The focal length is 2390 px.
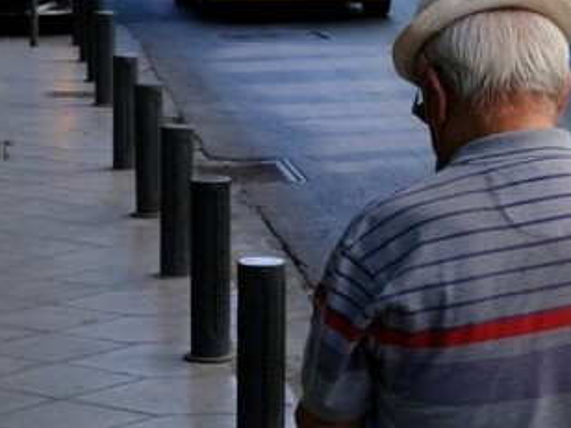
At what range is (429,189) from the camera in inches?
122

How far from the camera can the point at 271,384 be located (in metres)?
6.63

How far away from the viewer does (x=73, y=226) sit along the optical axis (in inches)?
449

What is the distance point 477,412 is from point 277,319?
3479 mm

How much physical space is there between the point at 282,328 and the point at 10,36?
16.1m

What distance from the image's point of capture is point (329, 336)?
10.2ft

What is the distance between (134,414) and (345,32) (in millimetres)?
14918

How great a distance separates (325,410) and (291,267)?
7484 millimetres

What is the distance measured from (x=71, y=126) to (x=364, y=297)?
12.4m

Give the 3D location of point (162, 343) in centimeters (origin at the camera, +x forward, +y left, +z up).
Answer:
(874, 45, -47)

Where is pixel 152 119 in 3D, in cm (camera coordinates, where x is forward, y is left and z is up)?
(1119, 61, 44)

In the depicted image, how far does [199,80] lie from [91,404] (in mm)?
10784

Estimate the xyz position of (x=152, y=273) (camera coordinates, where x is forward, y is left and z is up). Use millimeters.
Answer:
(10179, 558, -252)

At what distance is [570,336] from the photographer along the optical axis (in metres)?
3.05

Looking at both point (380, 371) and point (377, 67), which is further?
point (377, 67)

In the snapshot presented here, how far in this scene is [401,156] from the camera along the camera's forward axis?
1393cm

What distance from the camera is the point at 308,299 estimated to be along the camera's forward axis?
9.77 meters

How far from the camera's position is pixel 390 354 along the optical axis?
3.05 meters

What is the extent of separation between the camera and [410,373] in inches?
120
